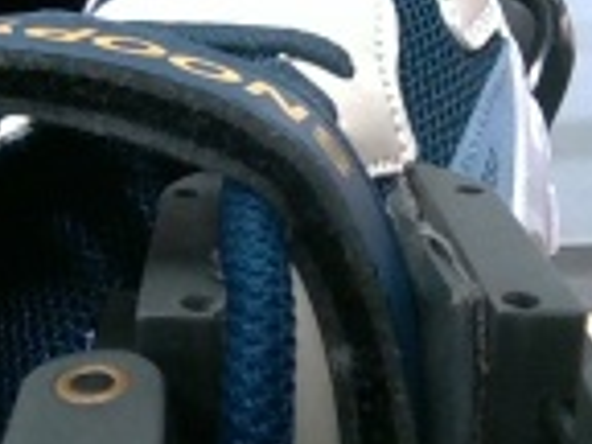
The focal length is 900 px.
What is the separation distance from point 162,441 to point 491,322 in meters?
0.030

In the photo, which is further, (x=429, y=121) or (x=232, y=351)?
(x=429, y=121)

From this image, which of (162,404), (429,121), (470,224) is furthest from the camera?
(429,121)

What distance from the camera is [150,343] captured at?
73mm

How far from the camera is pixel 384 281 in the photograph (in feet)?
0.271

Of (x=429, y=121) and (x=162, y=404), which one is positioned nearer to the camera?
(x=162, y=404)

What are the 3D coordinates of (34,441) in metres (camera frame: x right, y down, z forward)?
(-0.018, 0.015, 0.062)

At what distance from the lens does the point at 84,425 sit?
64 mm

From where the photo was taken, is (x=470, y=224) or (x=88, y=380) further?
(x=470, y=224)

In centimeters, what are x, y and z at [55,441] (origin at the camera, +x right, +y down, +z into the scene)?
(-1.7, 1.5, 6.2)

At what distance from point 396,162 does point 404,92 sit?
20 millimetres

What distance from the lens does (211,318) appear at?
0.074m

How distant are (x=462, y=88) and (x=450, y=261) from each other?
58mm

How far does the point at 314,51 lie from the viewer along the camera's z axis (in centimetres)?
11.4

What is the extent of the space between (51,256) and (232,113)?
0.060 m

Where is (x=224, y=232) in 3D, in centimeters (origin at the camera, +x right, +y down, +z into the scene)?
(-0.7, 0.1, 8.3)

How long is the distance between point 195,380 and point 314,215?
18mm

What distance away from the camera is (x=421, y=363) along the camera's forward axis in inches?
3.40

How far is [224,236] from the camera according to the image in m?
0.083

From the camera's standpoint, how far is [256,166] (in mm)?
82

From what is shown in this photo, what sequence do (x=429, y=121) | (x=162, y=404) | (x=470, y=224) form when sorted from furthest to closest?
(x=429, y=121) > (x=470, y=224) > (x=162, y=404)

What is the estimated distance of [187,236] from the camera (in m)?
0.085
